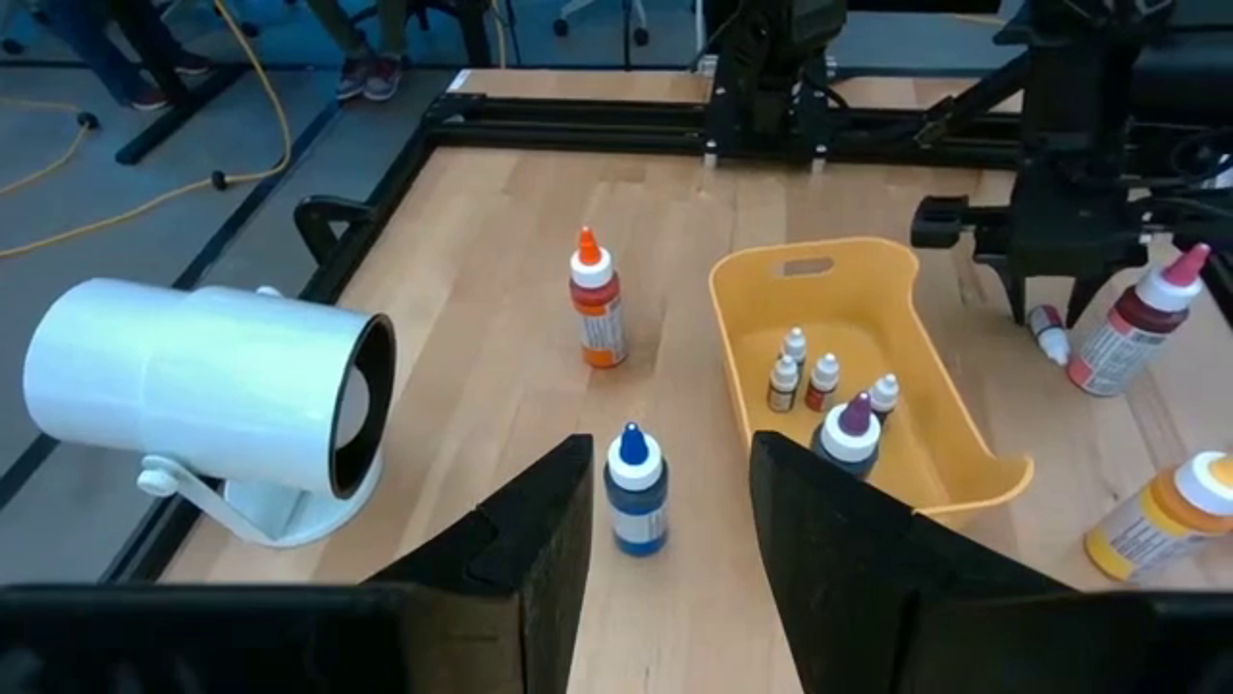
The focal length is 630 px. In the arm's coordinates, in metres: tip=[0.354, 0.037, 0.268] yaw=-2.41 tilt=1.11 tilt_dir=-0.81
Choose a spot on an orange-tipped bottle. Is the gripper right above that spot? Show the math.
Orange-tipped bottle: pixel (592, 276)
Going straight down, the gripper lands: below the image
Gap right in the image ≈ -0.042 m
Gap up in the image ≈ 0.258 m
Image right, in the arm's axes = (cos(yaw), sin(yaw)) = (cos(-2.41), sin(-2.41)) = (-0.744, -0.668)
Image up, in the arm's axes = (-sin(yaw), cos(yaw)) = (0.668, -0.744)
Move = gap right · image right + gap up · image up = -0.042 · (-0.744, -0.668) + 0.258 · (0.668, -0.744) = (0.204, -0.164) m
Target = tip + move = (0.354, 0.037) + (0.204, -0.164) = (0.558, -0.127) m
Length of the move = √(0.204² + (-0.164)²) = 0.262 m
Lined up (within 0.02 m)? 0.262 ≥ 0.02, so no
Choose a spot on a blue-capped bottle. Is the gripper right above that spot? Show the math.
Blue-capped bottle: pixel (636, 471)
Going straight down, the gripper lands: below the image
Gap right in the image ≈ -0.015 m
Gap up in the image ≈ 0.110 m
Image right, in the arm's axes = (cos(yaw), sin(yaw)) = (cos(-2.41), sin(-2.41)) = (-0.744, -0.668)
Image up, in the arm's axes = (-sin(yaw), cos(yaw)) = (0.668, -0.744)
Move = gap right · image right + gap up · image up = -0.015 · (-0.744, -0.668) + 0.110 · (0.668, -0.744) = (0.085, -0.072) m
Target = tip + move = (0.354, 0.037) + (0.085, -0.072) = (0.439, -0.035) m
Length of the move = √(0.085² + (-0.072)²) = 0.111 m
Lined up (within 0.02 m)? 0.111 ≥ 0.02, so no
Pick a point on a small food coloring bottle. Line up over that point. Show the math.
Small food coloring bottle: pixel (1158, 527)
Going straight down, the gripper lands: below the image
Gap right in the image ≈ 0.248 m
Gap up in the image ≈ 0.091 m
Image right, in the arm's axes = (cos(yaw), sin(yaw)) = (cos(-2.41), sin(-2.41)) = (-0.744, -0.668)
Image up, in the arm's axes = (-sin(yaw), cos(yaw)) = (0.668, -0.744)
Move = gap right · image right + gap up · image up = 0.248 · (-0.744, -0.668) + 0.091 · (0.668, -0.744) = (-0.124, -0.233) m
Target = tip + move = (0.354, 0.037) + (-0.124, -0.233) = (0.230, -0.196) m
Length of the move = √((-0.124)² + (-0.233)²) = 0.264 m
Already lined up (within 0.02 m)? 0.264 ≥ 0.02, so no
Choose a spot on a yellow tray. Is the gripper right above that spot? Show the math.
Yellow tray: pixel (829, 288)
Going straight down, the gripper lands: below the image
Gap right in the image ≈ 0.127 m
Gap up in the image ≈ 0.288 m
Image right, in the arm's axes = (cos(yaw), sin(yaw)) = (cos(-2.41), sin(-2.41)) = (-0.744, -0.668)
Image up, in the arm's axes = (-sin(yaw), cos(yaw)) = (0.668, -0.744)
Move = gap right · image right + gap up · image up = 0.127 · (-0.744, -0.668) + 0.288 · (0.668, -0.744) = (0.098, -0.299) m
Target = tip + move = (0.354, 0.037) + (0.098, -0.299) = (0.452, -0.262) m
Length of the move = √(0.098² + (-0.299)²) = 0.315 m
Lined up (within 0.02 m)? 0.315 ≥ 0.02, so no
